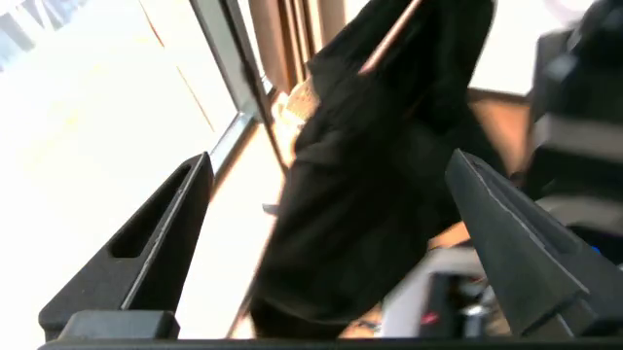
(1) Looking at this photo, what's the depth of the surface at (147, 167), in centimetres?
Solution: approximately 127.0 centimetres
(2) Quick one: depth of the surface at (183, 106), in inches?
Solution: approximately 53.5 inches
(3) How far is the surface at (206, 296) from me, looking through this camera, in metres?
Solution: approximately 1.268 metres
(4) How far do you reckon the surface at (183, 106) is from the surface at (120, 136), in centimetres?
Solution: approximately 32.6 centimetres
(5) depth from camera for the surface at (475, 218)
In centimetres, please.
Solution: approximately 15.5 centimetres
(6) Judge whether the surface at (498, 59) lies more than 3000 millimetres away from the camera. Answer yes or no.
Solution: no
